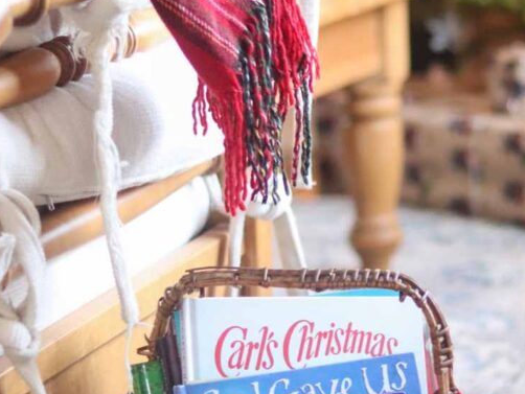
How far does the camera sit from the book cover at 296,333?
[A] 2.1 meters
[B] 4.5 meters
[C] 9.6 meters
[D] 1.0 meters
[A]
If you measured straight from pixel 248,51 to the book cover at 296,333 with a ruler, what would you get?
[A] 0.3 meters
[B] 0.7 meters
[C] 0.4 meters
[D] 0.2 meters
[A]
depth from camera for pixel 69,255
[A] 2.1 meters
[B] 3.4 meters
[A]
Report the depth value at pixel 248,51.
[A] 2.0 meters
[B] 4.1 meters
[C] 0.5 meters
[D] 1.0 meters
[A]
